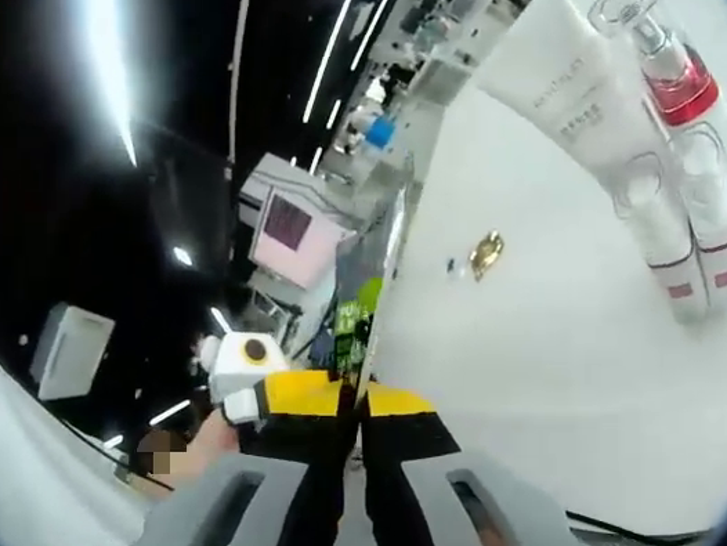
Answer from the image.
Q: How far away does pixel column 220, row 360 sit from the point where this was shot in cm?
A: I'd estimate 24.1 cm.
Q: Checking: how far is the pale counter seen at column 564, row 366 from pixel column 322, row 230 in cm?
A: Looks like 64.4 cm.
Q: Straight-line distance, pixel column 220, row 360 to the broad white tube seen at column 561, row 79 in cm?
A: That's roughly 30.9 cm.
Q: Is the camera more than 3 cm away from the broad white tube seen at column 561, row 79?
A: Yep
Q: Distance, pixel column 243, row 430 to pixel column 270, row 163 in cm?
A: That's roughly 455.5 cm.
